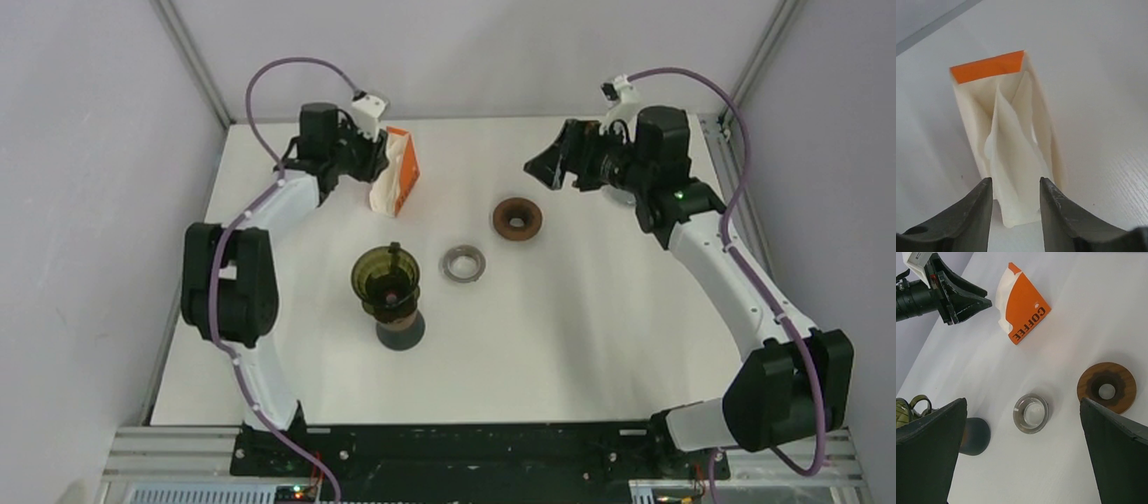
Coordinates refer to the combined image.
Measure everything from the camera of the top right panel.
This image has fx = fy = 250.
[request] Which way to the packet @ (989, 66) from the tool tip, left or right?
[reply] left
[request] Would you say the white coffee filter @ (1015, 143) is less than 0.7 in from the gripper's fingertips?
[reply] no
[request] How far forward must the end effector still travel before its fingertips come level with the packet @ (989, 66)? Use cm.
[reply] 6.3 cm
